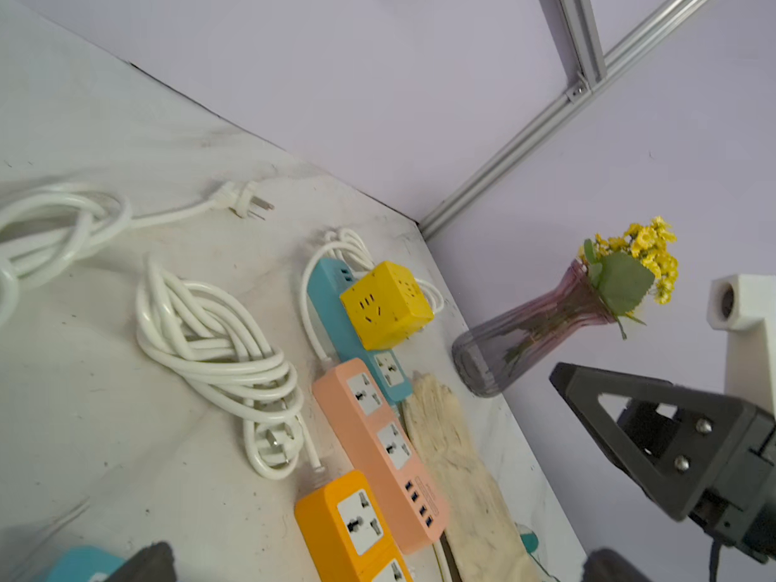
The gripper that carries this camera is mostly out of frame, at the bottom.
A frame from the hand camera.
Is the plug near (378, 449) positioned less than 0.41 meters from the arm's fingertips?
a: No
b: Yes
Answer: b
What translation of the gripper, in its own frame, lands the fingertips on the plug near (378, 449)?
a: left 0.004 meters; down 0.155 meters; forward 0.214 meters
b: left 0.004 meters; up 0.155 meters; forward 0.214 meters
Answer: a
